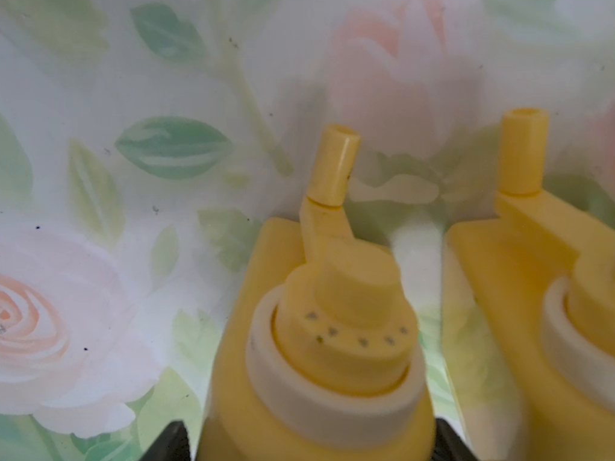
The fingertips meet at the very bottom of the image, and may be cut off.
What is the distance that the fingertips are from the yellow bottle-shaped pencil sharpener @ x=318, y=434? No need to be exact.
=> 3 cm
